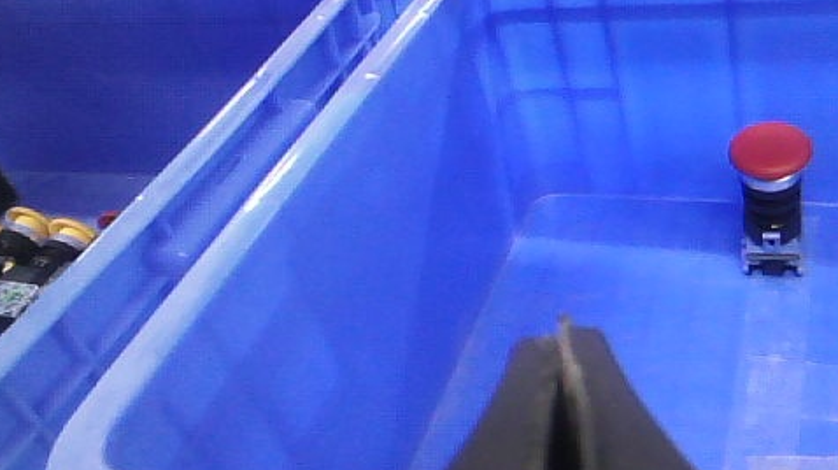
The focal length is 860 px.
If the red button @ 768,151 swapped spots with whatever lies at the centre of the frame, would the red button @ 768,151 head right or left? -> Left.
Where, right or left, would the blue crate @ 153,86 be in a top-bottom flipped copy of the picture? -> Left.
